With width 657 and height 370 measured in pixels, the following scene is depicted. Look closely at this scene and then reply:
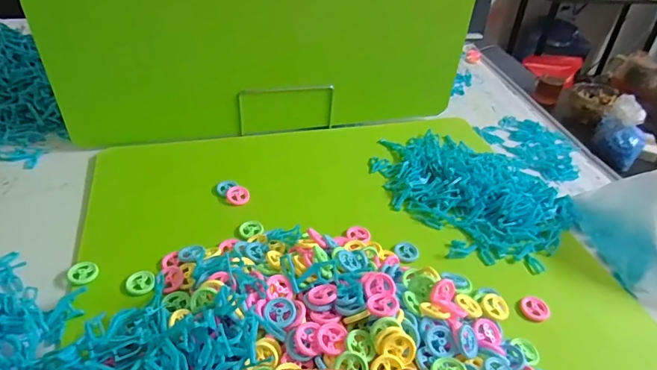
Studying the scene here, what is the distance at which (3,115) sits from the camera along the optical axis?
2.075 ft

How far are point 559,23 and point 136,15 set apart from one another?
1.309 metres

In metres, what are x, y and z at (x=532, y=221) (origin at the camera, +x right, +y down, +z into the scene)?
(0.254, 0.046, 0.551)

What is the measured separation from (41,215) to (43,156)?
0.401ft

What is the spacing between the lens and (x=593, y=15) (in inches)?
63.81

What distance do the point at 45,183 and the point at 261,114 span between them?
30.1 cm

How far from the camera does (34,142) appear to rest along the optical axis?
0.630 metres

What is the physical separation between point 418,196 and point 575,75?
4.063ft

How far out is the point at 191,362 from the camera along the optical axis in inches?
14.90

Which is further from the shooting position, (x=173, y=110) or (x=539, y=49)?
(x=539, y=49)

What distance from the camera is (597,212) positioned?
0.557 metres

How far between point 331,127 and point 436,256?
0.284m

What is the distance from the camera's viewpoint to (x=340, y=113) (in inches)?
32.63

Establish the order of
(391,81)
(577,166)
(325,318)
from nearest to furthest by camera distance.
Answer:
(325,318) → (577,166) → (391,81)

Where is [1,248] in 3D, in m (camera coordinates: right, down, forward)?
(-0.361, 0.070, 0.489)

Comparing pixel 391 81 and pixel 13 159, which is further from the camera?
pixel 391 81

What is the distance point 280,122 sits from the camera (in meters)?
0.680

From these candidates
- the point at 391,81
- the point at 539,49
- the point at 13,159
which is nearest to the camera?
the point at 13,159

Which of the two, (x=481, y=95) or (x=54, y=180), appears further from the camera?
(x=481, y=95)

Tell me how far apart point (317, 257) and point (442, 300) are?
0.132 m

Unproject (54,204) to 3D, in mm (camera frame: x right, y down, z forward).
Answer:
(-339, 25, 549)

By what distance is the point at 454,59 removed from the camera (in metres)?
0.707

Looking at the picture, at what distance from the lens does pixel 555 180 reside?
0.655 meters
